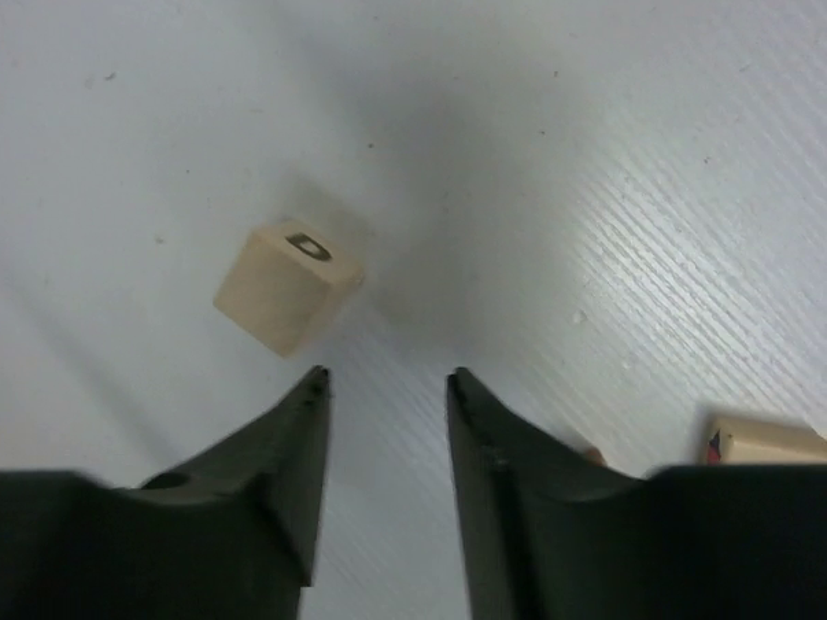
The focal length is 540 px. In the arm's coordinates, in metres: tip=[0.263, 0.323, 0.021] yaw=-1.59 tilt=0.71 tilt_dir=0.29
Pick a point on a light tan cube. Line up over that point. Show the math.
Light tan cube: pixel (288, 290)
Going straight down, the gripper lands at: (415, 345)
Gap right in the image ≈ -0.029 m
Gap up in the image ≈ 0.023 m
Image right, in the arm's axes = (cos(yaw), sin(yaw)) = (cos(-1.59), sin(-1.59)) = (-0.019, -1.000)
Image up, in the arm's axes = (-sin(yaw), cos(yaw)) = (1.000, -0.019)
Move = gap right × image right + gap up × image up = -0.029 × (-0.019, -1.000) + 0.023 × (1.000, -0.019) = (0.024, 0.029) m
Target = tip + move = (0.263, 0.323) + (0.024, 0.029) = (0.287, 0.352) m
Length of the move = √(0.024² + 0.029²) = 0.038 m
Lined up before the move (within 0.02 m)? 0.038 ≥ 0.02, so no
